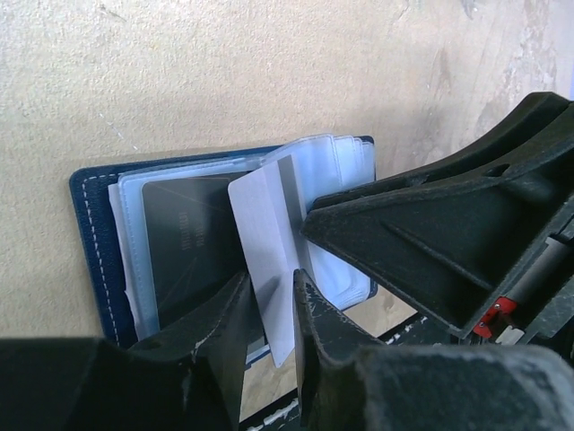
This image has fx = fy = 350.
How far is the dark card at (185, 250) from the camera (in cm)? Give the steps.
True size ≈ 3.8 cm
Opposite edges: (151, 255), (241, 243)
Size in pixels = sqrt((241 - 151)^2 + (255 - 243)^2) = 91 px
Distance = focal length * true size / size in pixels = 350 * 3.8 / 91 = 14.6 cm
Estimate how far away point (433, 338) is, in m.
0.301
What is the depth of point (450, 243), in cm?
13.9
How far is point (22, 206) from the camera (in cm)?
10.7
